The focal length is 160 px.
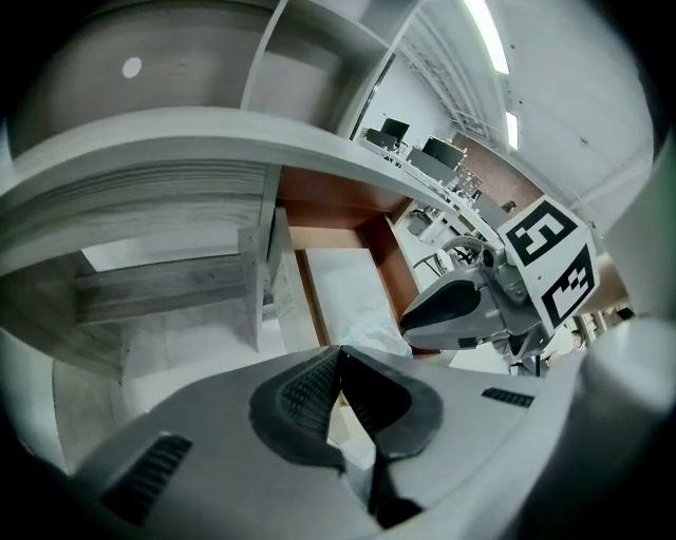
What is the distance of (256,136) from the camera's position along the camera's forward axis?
61mm

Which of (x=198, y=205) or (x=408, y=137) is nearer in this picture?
(x=198, y=205)

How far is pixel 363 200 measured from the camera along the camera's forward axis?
0.203 meters

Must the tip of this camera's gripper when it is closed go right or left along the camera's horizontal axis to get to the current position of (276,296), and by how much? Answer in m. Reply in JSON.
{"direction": "left", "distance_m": 0.076}

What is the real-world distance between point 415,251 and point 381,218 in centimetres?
201.8

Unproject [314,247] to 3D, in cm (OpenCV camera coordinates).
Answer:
(-3.4, -3.5, 22.6)

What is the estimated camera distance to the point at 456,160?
5.229 ft

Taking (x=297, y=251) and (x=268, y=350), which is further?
(x=268, y=350)

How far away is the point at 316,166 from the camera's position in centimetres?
8.3

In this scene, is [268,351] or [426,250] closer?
[268,351]

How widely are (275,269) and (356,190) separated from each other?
0.434 ft

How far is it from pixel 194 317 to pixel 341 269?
29.37 inches

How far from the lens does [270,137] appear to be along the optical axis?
0.225 feet

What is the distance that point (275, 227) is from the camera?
0.150 m

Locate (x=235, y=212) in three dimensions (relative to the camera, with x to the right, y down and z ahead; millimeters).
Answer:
(-91, -52, 122)

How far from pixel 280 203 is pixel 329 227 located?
0.110 m

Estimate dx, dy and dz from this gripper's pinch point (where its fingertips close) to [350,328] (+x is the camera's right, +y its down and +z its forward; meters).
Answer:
(0.006, 0.013, 0.069)

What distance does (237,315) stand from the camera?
64.6 cm

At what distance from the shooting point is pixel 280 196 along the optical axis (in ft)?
0.480

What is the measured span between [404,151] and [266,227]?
3060mm

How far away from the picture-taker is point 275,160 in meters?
0.070

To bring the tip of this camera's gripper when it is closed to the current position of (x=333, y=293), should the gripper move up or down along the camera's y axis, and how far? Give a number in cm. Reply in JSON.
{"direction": "up", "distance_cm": 2.6}

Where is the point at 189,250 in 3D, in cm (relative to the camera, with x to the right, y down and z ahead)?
(-46.9, -6.7, 39.5)

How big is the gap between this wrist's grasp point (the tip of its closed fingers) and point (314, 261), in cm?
12.0

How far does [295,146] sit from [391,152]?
10.236ft

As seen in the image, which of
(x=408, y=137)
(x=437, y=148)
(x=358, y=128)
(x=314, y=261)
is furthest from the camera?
(x=408, y=137)

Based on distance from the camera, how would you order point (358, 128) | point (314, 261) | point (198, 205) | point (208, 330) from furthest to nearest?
point (358, 128) > point (208, 330) > point (314, 261) > point (198, 205)
